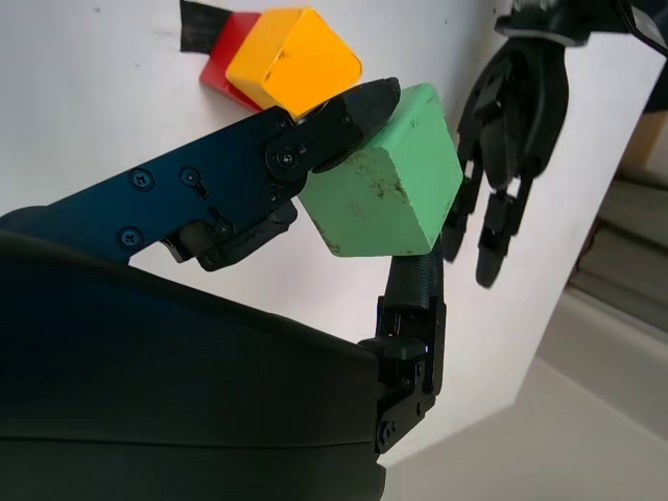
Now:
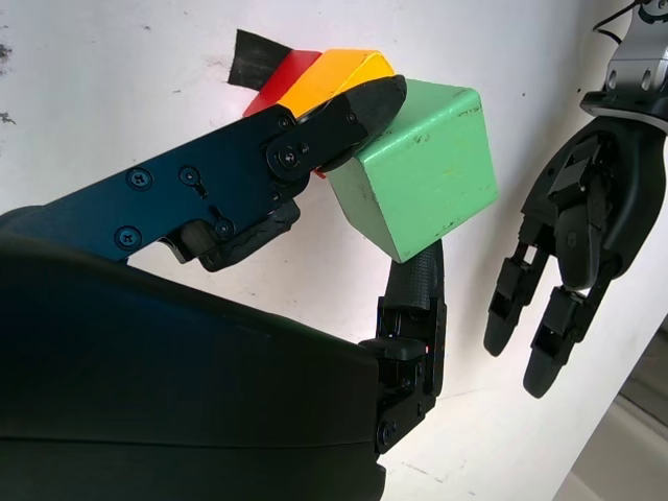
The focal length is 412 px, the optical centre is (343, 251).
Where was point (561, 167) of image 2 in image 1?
[483, 87]
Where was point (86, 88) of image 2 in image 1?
[53, 74]
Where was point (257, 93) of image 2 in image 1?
[208, 57]
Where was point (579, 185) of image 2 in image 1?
[496, 101]
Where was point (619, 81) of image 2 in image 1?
[523, 4]
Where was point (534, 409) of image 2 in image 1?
[496, 306]
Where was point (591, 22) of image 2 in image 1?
out of view
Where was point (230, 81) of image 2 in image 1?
[182, 49]
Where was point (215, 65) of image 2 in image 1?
[166, 35]
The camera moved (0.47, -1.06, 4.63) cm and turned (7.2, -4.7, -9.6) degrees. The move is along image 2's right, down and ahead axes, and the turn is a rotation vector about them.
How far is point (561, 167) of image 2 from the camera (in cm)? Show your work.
In image 1: (483, 87)
Lens distortion: small
Corrected for the turn = (483, 87) rotated by (-7.2, 4.7, 9.6) degrees = (537, 168)
Disparity in x = 537 - 561 = -24 px
Pixels from centre = 537 - 343 = 194 px
Depth = (focal length * move right - pixels from centre * move ahead) / disparity = (412 * 0.47 - 194 * 4.63) / (-24) = (193.64 - 898.22) / (-24) = -704.58 / (-24) = 29.4 cm
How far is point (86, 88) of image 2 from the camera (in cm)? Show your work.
In image 1: (53, 74)
Lens distortion: small
Corrected for the turn = (53, 74) rotated by (-7.2, 4.7, 9.6) degrees = (139, 101)
Disparity in x = 139 - 86 = 53 px
Pixels from centre = 139 - 343 = -204 px
Depth = (focal length * move right - pixels from centre * move ahead) / disparity = (412 * 0.47 - (-204) * 4.63) / 53 = (193.64 - (-944.52)) / 53 = 1138.16 / 53 = 21.5 cm
